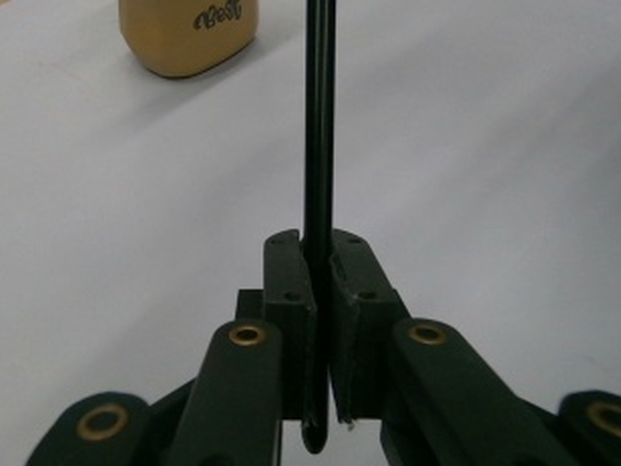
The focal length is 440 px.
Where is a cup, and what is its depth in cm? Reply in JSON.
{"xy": [187, 35], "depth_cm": 23.9}
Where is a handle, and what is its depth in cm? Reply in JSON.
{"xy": [320, 141], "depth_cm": 8.0}
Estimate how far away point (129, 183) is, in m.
0.219
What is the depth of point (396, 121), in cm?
23.1
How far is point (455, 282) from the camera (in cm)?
17.6
